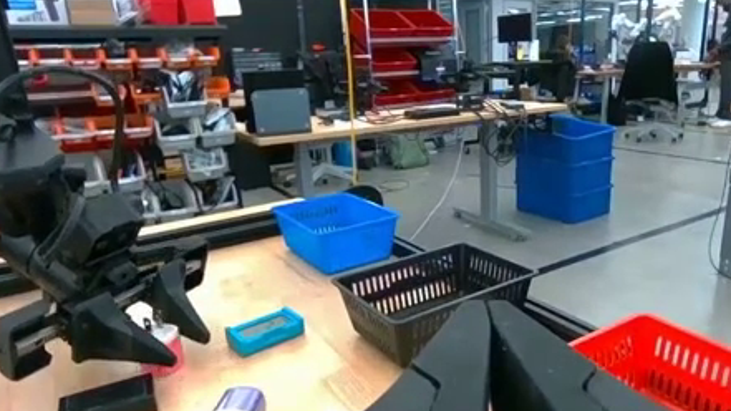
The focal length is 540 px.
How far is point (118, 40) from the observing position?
2.329 m

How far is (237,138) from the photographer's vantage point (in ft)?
8.086

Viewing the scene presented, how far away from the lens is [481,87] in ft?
11.230

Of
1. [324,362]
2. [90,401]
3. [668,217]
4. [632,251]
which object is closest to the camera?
[90,401]

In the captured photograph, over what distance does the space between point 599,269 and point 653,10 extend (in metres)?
3.499

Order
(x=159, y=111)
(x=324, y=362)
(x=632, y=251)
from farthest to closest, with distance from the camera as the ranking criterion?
(x=632, y=251) > (x=159, y=111) > (x=324, y=362)

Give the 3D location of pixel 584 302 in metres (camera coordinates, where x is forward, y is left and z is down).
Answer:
(2.214, -0.948, 0.419)

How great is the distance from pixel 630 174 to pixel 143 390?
442.1 centimetres

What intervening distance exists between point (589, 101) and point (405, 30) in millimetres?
2943

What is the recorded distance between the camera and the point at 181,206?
244.4cm

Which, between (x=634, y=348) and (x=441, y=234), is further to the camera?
(x=441, y=234)

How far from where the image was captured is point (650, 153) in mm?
4861

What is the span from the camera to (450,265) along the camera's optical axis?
21.28 inches

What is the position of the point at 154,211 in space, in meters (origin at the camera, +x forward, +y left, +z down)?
(2.365, 0.868, 0.028)

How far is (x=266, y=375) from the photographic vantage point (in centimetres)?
44.1

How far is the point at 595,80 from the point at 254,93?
162.89 inches

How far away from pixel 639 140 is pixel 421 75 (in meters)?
3.240

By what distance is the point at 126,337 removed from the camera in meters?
0.427

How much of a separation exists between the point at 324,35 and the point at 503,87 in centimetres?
131.4

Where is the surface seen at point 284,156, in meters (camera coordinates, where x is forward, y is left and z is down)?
(4.237, 0.601, -0.368)

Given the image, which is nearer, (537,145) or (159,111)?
(159,111)

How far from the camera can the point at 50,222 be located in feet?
1.556

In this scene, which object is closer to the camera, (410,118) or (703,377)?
(703,377)
